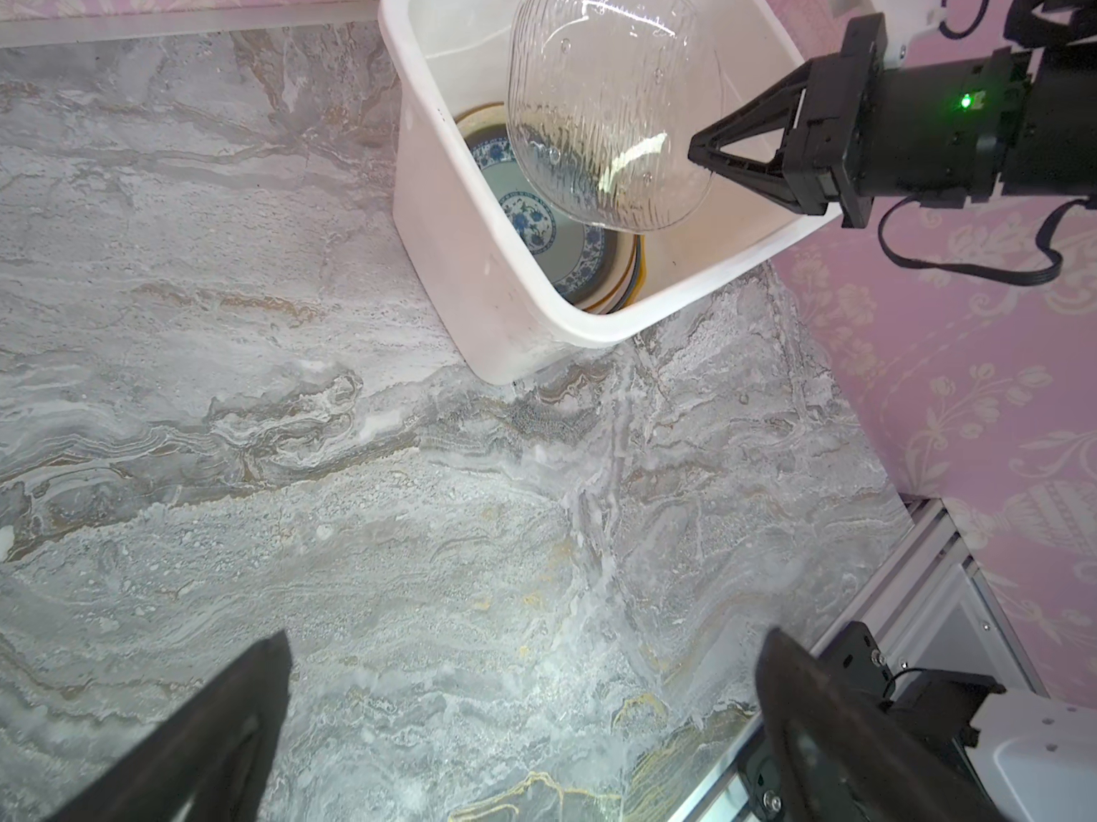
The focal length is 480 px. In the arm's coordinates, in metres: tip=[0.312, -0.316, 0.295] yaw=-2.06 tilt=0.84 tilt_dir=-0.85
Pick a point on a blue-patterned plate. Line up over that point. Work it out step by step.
Blue-patterned plate: at (533, 223)
Spot straight below the gripper: (372, 582)
Gap right in the image ~ 0.100 m
Gap up in the image ~ 0.263 m
Image right, in the arm's axes = (cos(yaw), sin(yaw)) = (cos(-2.06), sin(-2.06)) = (-0.470, -0.883)
Image up, in the arm's axes = (-sin(yaw), cos(yaw)) = (0.883, -0.470)
Move = gap right * image right + gap up * image up = 0.100 * (-0.470, -0.883) + 0.263 * (0.883, -0.470) = (0.185, -0.212) m
Goal = tip + move = (0.312, -0.316) + (0.185, -0.212) = (0.497, -0.528) m
Length of the move = sqrt(0.185**2 + (-0.212)**2) = 0.281 m
Lined up already (within 0.02 m)? 0.281 >= 0.02, so no
